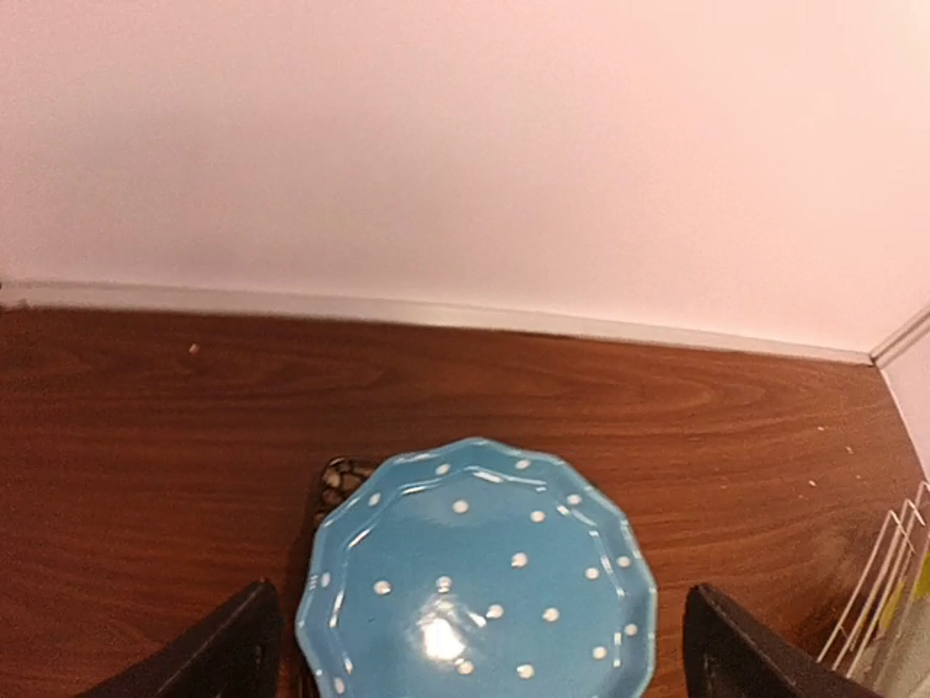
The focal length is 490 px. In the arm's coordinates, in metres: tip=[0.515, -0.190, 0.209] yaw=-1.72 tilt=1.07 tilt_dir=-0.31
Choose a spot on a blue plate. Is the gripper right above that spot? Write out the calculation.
Blue plate: at (475, 573)
Where the gripper would land: (393, 643)
Gap right in the image ≈ 0.042 m
Gap up in the image ≈ 0.041 m
Image right, in the arm's axes = (cos(yaw), sin(yaw)) = (cos(-1.72), sin(-1.72)) = (-0.149, -0.989)
Image up, in the arm's axes = (-sin(yaw), cos(yaw)) = (0.989, -0.149)
Move = gap right × image right + gap up × image up = 0.042 × (-0.149, -0.989) + 0.041 × (0.989, -0.149) = (0.034, -0.048) m
Target = tip + move = (0.515, -0.190) + (0.034, -0.048) = (0.549, -0.238) m
Length of the move = √(0.034² + (-0.048)²) = 0.059 m
Lined up (within 0.02 m)? 0.059 ≥ 0.02, so no
